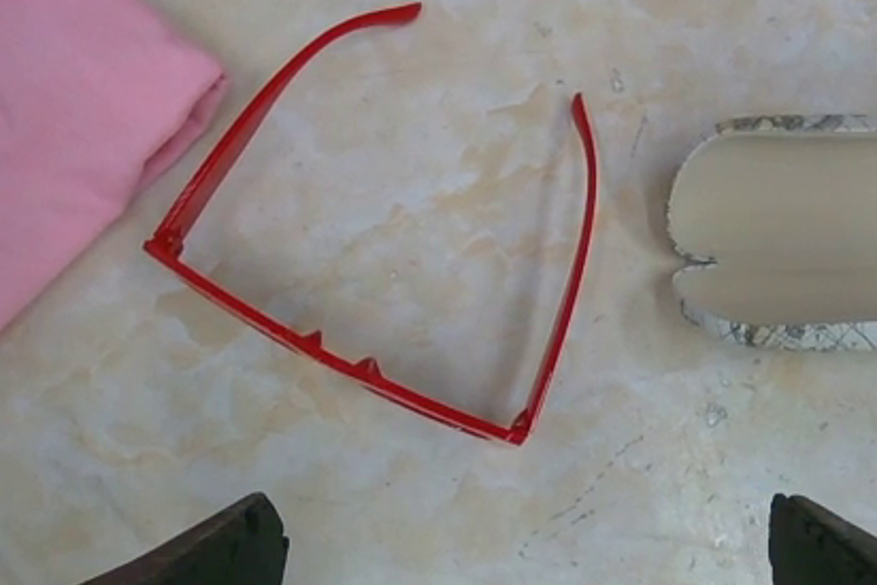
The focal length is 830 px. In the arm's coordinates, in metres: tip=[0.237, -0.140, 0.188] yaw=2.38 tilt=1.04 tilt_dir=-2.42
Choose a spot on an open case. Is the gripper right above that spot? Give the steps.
Open case: pixel (867, 232)
Where the gripper would land: (467, 536)
Offset right in the picture: about 0.166 m
Offset up in the picture: about 0.125 m
Picture right, in the arm's axes = (cos(yaw), sin(yaw)) = (cos(2.38), sin(2.38)) = (-0.724, 0.690)
Picture up, in the arm's axes = (-sin(yaw), cos(yaw)) = (-0.690, -0.724)
Move = offset right * picture right + offset up * picture up = 0.166 * (-0.724, 0.690) + 0.125 * (-0.690, -0.724) = (-0.206, 0.024) m
New position = tip + move = (0.237, -0.140) + (-0.206, 0.024) = (0.031, -0.116) m
Distance to move = sqrt((-0.206)^2 + 0.024^2) = 0.207 m
Lined up (within 0.02 m)? 0.207 >= 0.02, so no
